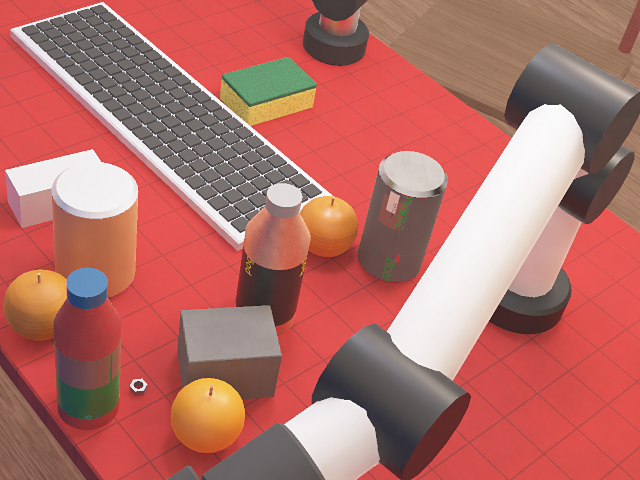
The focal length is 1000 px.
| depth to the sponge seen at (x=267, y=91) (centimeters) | 114.4 |
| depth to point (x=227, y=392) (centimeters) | 81.0 |
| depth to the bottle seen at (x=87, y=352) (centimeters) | 75.8 |
